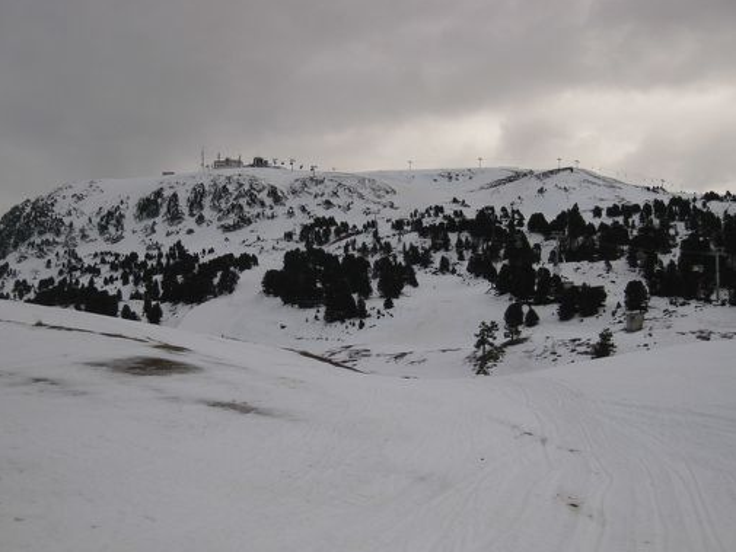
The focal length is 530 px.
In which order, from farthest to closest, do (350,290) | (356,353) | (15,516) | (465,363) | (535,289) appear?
(350,290) > (535,289) > (356,353) > (465,363) > (15,516)

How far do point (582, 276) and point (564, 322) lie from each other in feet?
47.2

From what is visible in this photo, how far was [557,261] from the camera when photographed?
67951 mm

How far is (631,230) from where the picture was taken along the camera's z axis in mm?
82453

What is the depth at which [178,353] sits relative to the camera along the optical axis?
20056mm

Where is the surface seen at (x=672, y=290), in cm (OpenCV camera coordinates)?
(3132, 155, 5589)

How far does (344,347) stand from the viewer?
5780 centimetres

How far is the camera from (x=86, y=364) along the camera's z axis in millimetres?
15082

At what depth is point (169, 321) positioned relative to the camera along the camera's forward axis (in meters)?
77.7

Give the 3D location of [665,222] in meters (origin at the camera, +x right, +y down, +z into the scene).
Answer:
(44.21, -7.96, 81.22)

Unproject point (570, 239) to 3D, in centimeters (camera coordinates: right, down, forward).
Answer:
(3047, -544, 8134)

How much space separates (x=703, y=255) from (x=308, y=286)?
49.0 m

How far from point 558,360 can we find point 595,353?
321cm

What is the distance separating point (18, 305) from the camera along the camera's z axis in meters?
29.9

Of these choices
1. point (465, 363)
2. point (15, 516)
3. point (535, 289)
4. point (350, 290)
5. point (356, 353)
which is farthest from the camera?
point (350, 290)

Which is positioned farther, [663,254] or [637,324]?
[663,254]

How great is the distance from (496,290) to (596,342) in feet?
90.8

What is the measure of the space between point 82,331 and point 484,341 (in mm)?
29983

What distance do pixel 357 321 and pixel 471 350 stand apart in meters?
23.6

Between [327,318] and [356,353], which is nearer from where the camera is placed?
[356,353]

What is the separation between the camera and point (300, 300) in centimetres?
7682

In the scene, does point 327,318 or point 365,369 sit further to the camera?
point 327,318

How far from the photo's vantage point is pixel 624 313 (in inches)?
2077
